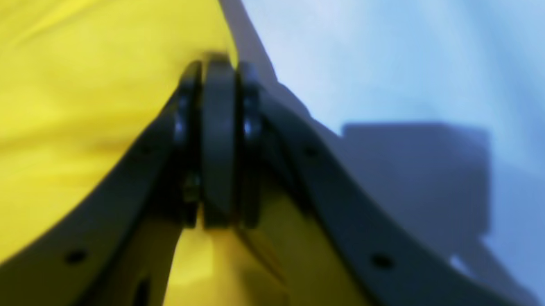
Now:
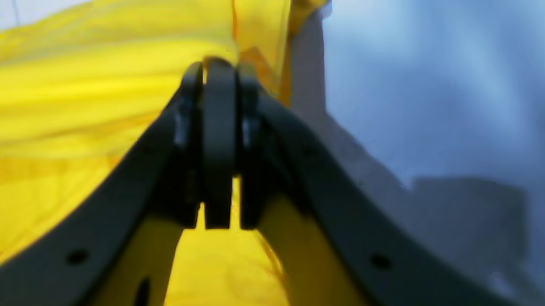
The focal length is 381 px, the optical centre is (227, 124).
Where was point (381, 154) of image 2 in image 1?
out of view
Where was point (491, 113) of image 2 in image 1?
out of view
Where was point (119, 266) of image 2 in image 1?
on the gripper
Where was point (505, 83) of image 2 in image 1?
out of view
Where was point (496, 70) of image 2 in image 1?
out of view
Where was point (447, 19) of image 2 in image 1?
out of view
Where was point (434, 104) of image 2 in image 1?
out of view
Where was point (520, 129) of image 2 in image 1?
out of view
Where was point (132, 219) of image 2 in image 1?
on the gripper
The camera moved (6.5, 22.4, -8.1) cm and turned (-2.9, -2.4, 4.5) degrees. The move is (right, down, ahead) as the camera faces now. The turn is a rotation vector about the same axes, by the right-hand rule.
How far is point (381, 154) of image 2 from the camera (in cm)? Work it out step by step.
Same point in image 1: out of view, so can't triangulate
Estimated depth ≈ 22.0 cm
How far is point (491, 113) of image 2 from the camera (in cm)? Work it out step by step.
Same point in image 1: out of view, so can't triangulate
Estimated depth ≈ 20.2 cm
